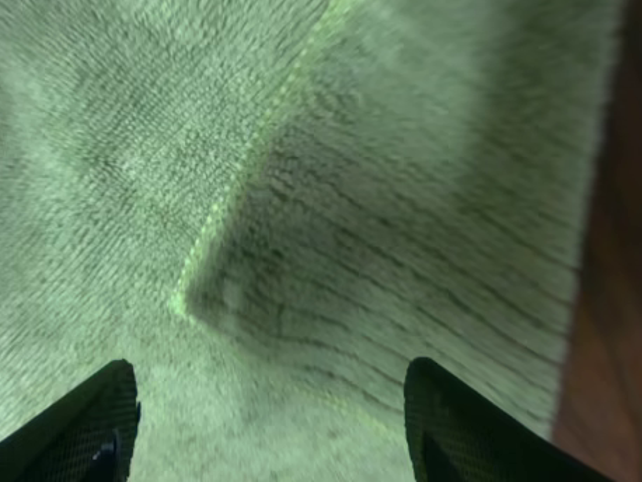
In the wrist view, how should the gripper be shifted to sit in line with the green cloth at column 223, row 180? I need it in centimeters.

1.0 centimeters left / 3.5 centimeters up

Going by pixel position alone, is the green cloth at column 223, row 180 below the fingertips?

no

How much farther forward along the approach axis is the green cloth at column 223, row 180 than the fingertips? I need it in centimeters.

3.5 centimeters

